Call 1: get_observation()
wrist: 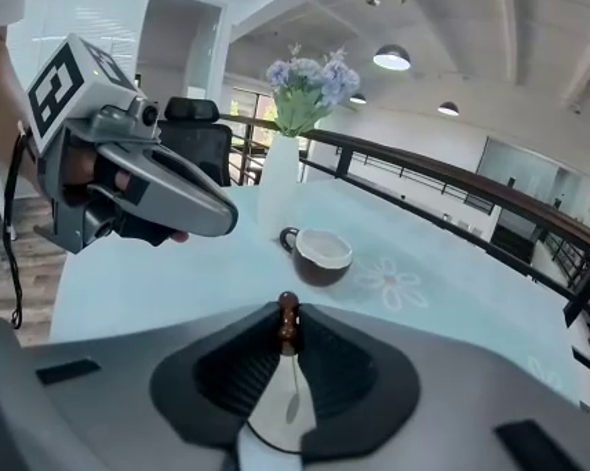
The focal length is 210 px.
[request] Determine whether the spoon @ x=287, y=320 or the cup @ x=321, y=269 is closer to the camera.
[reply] The spoon
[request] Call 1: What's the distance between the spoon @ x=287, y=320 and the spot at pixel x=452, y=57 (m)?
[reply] 5.05 metres
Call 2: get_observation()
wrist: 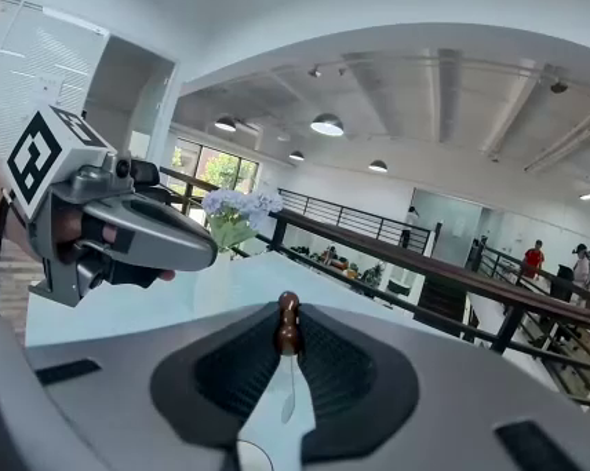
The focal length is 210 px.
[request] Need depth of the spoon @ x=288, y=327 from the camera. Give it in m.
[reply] 0.11 metres
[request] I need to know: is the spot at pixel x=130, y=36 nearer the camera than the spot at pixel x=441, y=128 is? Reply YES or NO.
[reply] YES
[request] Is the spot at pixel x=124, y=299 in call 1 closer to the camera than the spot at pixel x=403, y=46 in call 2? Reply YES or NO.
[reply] YES
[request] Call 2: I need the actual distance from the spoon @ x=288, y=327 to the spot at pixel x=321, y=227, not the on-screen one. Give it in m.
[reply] 1.01 metres
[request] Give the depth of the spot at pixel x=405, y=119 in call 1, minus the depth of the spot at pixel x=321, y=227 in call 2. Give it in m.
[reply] 3.38 metres
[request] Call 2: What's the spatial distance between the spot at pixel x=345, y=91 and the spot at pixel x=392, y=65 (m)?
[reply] 1.03 metres
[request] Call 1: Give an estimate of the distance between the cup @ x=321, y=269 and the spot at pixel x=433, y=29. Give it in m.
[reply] 4.33 metres
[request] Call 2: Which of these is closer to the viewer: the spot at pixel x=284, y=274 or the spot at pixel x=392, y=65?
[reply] The spot at pixel x=284, y=274
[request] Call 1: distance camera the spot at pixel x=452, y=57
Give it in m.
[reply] 2.47 metres
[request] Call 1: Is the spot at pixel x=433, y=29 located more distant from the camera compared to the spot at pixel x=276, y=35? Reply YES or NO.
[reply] NO
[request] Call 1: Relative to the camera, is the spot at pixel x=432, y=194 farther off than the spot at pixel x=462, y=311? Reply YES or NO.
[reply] YES
